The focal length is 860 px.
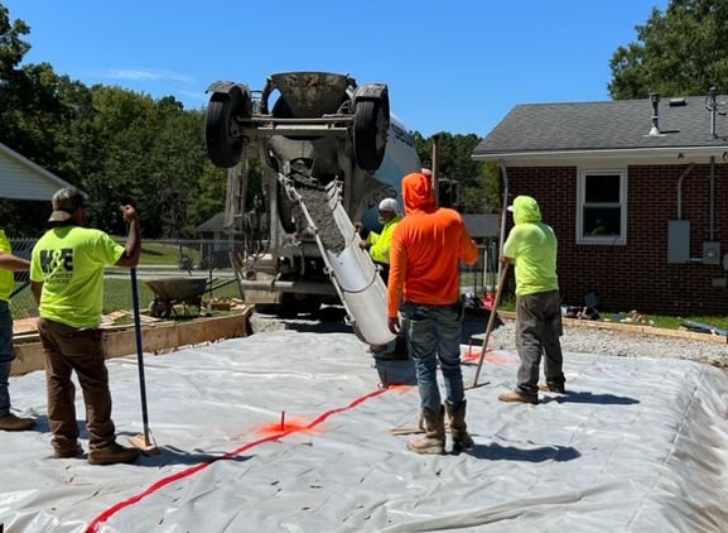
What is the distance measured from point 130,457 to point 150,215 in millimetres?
55070

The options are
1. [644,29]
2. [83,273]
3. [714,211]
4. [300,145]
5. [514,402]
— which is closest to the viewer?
[83,273]

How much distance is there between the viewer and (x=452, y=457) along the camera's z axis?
5.56 m

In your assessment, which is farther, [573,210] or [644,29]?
[644,29]

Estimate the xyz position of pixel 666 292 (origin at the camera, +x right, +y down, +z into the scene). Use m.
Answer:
(5.53, 0.46, 15.69)

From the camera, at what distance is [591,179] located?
16318mm

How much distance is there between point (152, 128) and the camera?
74.6 m

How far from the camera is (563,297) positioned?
637 inches

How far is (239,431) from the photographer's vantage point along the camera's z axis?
6.28 meters

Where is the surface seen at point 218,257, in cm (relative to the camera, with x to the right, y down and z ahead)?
(-408, -28, 2424)

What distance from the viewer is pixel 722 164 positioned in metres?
15.3

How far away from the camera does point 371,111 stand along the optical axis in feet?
36.3

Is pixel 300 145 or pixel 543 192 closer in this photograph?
pixel 300 145

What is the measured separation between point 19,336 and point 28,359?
112 centimetres

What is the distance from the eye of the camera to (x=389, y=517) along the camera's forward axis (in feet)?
14.3

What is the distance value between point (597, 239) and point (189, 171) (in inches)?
1914

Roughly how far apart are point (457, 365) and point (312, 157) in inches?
267

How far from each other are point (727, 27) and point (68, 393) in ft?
111

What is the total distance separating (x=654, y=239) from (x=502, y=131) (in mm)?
3790

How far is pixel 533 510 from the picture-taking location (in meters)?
4.47

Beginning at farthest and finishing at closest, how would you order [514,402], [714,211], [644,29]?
[644,29] > [714,211] > [514,402]

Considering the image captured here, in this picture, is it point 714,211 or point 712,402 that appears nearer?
point 712,402

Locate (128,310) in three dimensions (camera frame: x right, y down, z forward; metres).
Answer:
(-4.17, 0.76, 15.27)
